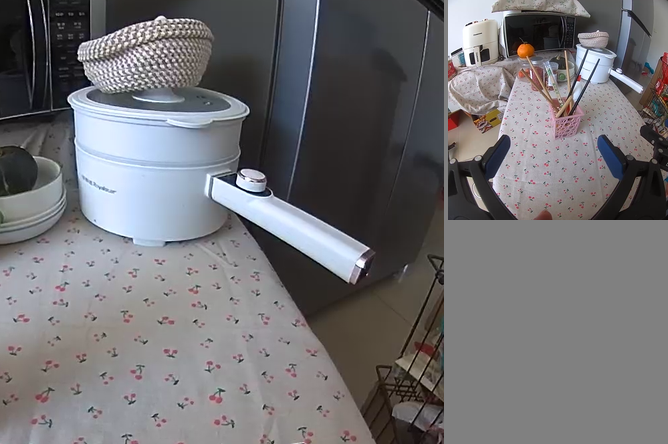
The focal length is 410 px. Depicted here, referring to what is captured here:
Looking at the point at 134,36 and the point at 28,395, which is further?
the point at 134,36

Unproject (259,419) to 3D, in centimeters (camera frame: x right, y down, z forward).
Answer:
(3.8, 16.2, 32.0)

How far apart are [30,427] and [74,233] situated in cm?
30.9

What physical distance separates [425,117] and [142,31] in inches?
28.82

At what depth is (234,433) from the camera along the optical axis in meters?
0.304

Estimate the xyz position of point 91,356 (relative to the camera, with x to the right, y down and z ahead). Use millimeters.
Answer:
(-118, 122, 348)

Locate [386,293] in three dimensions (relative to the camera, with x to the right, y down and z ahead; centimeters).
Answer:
(49.3, 17.7, 114.1)

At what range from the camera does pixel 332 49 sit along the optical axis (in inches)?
22.74

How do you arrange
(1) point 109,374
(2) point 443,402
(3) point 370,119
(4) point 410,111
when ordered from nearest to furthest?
1. (1) point 109,374
2. (2) point 443,402
3. (3) point 370,119
4. (4) point 410,111

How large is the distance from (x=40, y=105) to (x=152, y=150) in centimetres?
30.4

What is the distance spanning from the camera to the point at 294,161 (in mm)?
629

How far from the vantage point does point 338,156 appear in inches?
27.63

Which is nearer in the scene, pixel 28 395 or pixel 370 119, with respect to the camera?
pixel 28 395

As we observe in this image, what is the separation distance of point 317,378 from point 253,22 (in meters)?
0.527

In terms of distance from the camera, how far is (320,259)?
421 millimetres

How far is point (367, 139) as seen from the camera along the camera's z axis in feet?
2.447

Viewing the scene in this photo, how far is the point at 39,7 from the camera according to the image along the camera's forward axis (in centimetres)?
55.7

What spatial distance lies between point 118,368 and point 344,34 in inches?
22.69

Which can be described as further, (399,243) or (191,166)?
(399,243)

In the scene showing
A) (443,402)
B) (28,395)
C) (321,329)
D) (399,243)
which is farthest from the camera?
(399,243)

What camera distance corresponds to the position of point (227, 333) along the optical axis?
0.413 meters

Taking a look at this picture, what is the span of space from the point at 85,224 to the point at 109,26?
0.615 m

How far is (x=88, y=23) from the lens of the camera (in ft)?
2.066
